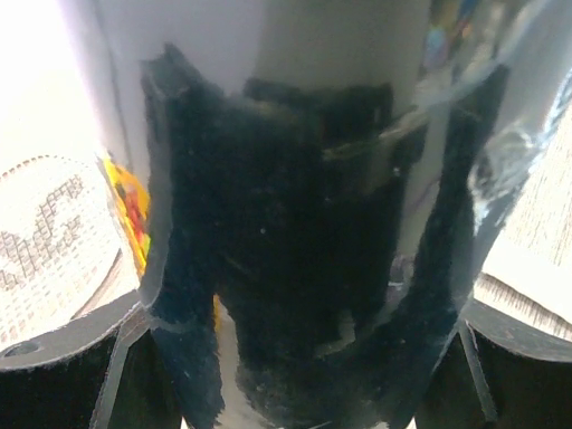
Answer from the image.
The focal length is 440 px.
**Depth reading at point 522,223, in inches? Just the number.**
12.4

**Compare the depth of point 56,265 and point 3,132. Which is farther?**
point 3,132

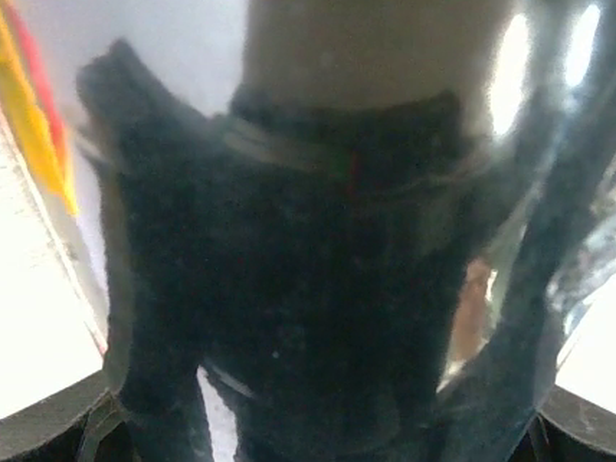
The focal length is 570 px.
**Depth reading at point 360,277, in inches? Just the number.**
2.1

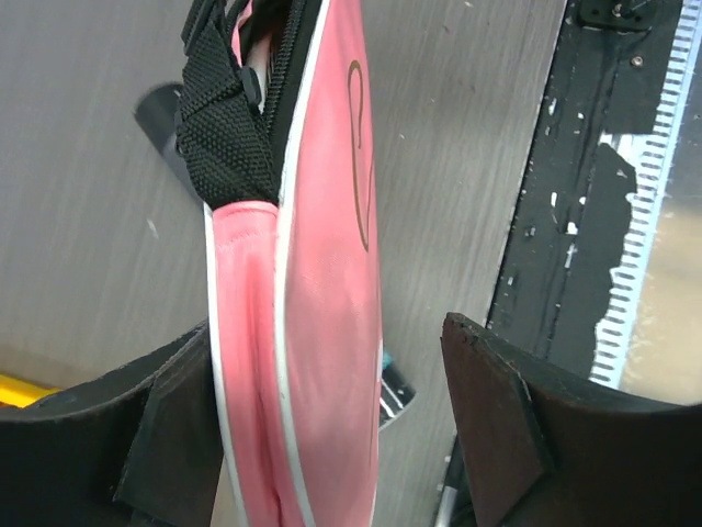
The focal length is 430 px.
**Depth reading at point 384,237, in inches? Just the number.**
17.6

